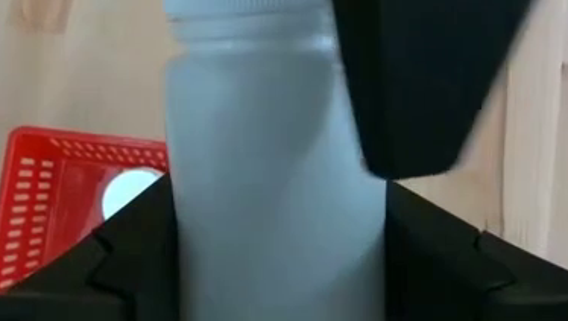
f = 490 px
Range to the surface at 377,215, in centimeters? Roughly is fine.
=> 9 cm.
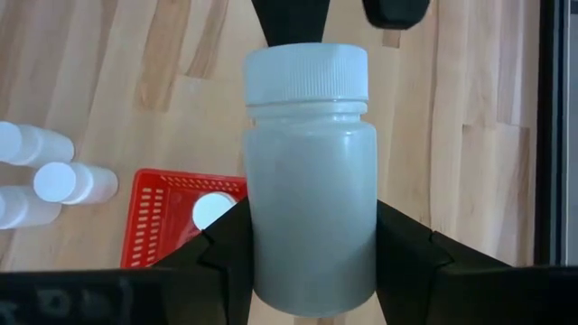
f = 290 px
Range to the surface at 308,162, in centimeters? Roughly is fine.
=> 8 cm.
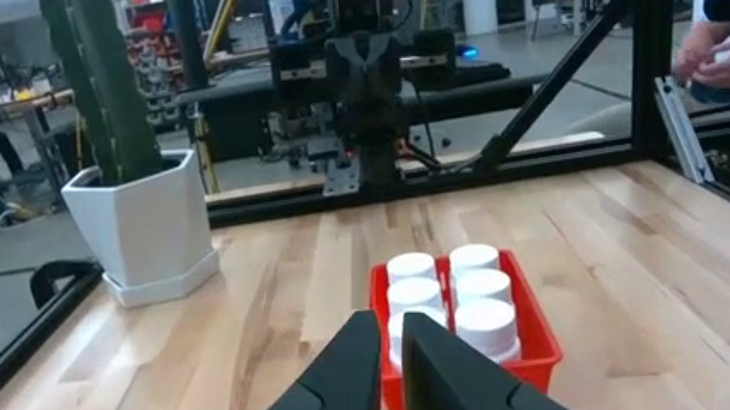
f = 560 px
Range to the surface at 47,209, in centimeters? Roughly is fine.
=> 338 cm.
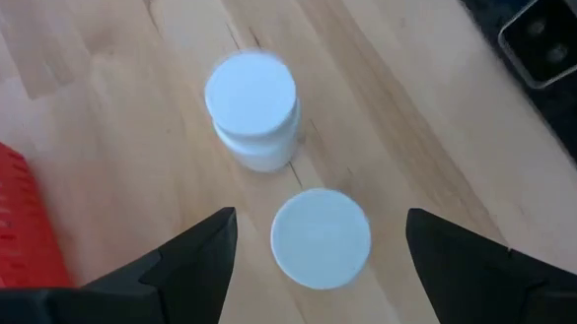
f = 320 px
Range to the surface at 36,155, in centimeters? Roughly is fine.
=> 19 cm.
